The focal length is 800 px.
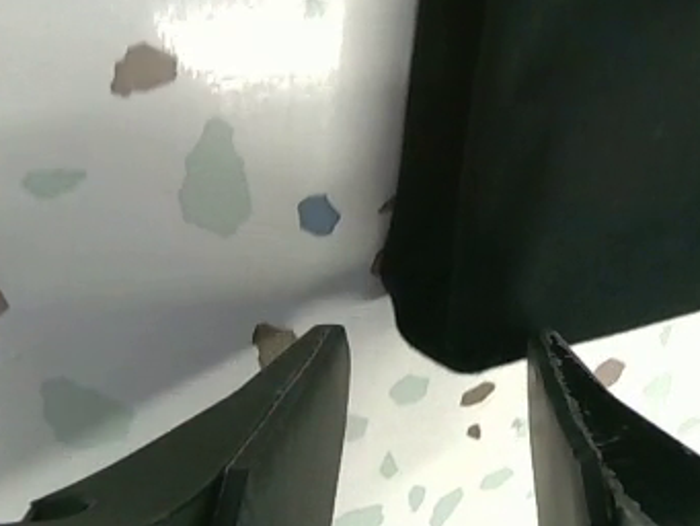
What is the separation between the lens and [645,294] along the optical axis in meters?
0.181

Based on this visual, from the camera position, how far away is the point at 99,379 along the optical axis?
0.147m

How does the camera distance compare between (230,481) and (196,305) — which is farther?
(196,305)

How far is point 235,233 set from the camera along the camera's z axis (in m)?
0.146

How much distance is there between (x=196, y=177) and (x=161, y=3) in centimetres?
2.9

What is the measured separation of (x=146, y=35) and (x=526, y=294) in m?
0.086

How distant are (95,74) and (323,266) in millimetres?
56

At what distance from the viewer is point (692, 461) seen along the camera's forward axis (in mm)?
83

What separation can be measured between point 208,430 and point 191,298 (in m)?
0.053

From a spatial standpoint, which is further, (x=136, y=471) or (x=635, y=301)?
(x=635, y=301)

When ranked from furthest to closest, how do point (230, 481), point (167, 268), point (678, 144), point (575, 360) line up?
1. point (678, 144)
2. point (167, 268)
3. point (575, 360)
4. point (230, 481)

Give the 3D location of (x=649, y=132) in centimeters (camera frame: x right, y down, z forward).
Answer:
(6.4, -2.8, 16.3)

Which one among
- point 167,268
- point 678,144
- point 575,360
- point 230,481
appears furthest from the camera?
point 678,144

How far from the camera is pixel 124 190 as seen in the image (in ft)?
0.436

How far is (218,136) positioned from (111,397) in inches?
1.98

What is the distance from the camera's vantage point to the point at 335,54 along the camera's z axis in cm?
13.9

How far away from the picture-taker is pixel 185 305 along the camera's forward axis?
148 mm

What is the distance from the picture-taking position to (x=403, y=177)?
0.518ft

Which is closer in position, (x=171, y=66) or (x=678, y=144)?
(x=171, y=66)

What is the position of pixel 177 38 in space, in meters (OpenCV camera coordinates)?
(-0.026, -0.034, 0.125)

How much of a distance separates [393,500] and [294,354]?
0.089 meters

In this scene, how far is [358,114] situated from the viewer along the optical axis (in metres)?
0.147

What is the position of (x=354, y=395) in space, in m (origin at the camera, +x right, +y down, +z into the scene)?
(0.001, 0.029, 0.179)
